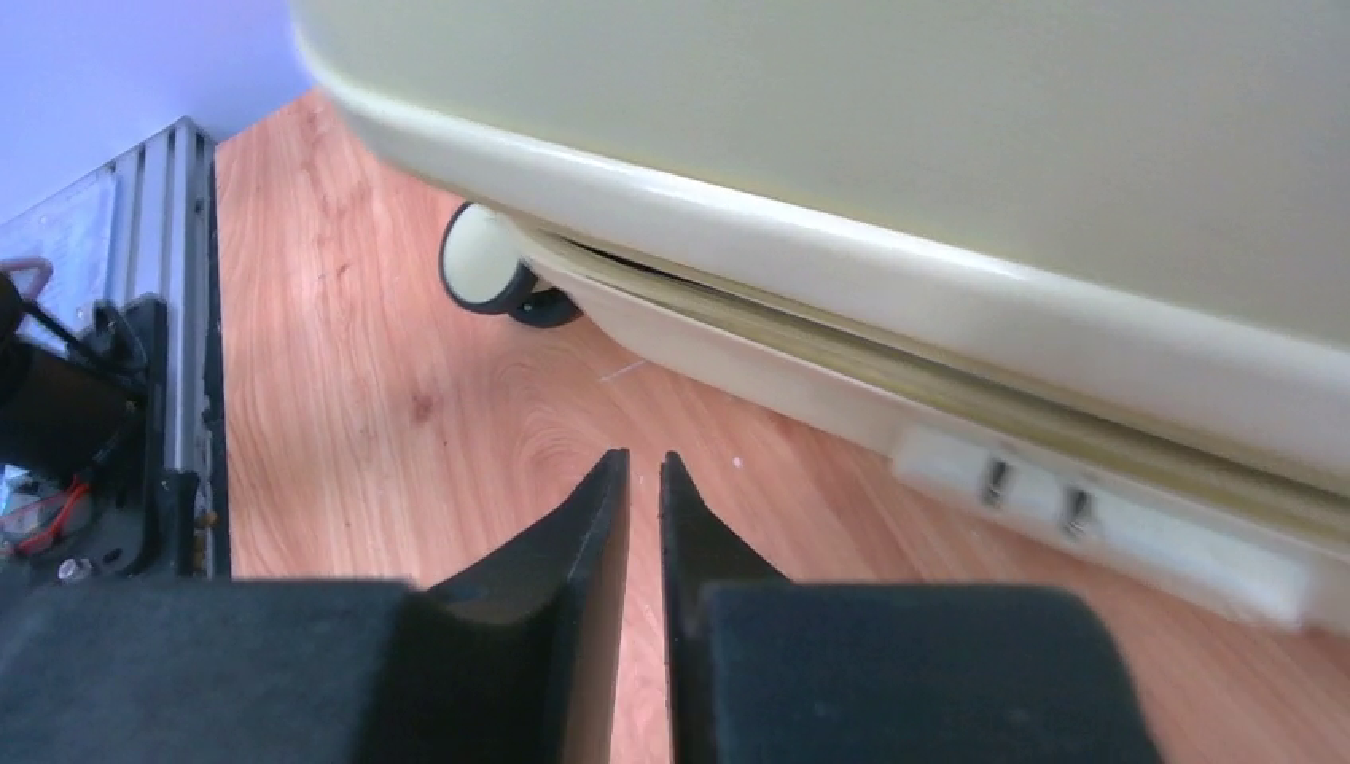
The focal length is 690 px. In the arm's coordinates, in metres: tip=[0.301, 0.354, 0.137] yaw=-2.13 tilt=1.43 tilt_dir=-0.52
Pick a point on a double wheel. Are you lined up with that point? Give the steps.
Double wheel: at (494, 287)
Where the gripper would land if lowered vertically: (745, 598)
Gap right in the picture ≈ -0.091 m
Gap up in the picture ≈ 0.125 m
Picture right, in the arm's axes = (cos(yaw), sin(yaw)) = (cos(-2.13), sin(-2.13)) = (-0.531, -0.848)
Picture up, in the arm's axes = (-sin(yaw), cos(yaw)) = (0.848, -0.531)
Move = gap right × picture right + gap up × picture up = -0.091 × (-0.531, -0.848) + 0.125 × (0.848, -0.531) = (0.154, 0.011) m
New position = tip + move = (0.301, 0.354) + (0.154, 0.011) = (0.455, 0.365) m
Length of the move = √(0.154² + 0.011²) = 0.154 m
Lined up (within 0.02 m)? 0.154 ≥ 0.02, so no
